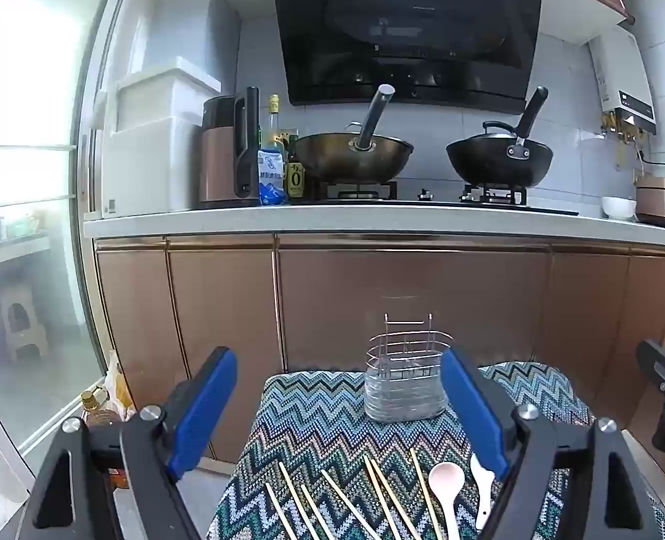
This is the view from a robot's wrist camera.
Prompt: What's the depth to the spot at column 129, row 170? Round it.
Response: Its depth is about 57 cm.

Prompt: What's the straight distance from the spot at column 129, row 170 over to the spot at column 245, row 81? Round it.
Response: 70 cm

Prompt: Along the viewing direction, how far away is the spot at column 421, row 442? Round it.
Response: 40 cm, roughly.

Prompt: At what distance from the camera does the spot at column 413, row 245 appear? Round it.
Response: 55 cm.

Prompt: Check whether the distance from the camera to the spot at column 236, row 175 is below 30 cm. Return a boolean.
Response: False

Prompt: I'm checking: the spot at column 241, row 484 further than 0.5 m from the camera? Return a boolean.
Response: False

